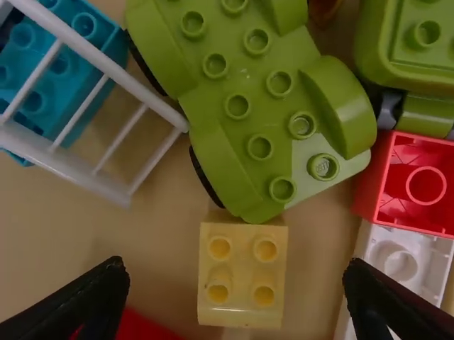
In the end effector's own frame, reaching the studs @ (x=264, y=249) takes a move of 0.4 in to the right, 0.1 in up and 0.4 in forward.
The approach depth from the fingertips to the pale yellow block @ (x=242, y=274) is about 0.2 in.
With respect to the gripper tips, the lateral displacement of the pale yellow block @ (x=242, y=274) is 0.1 in to the right.
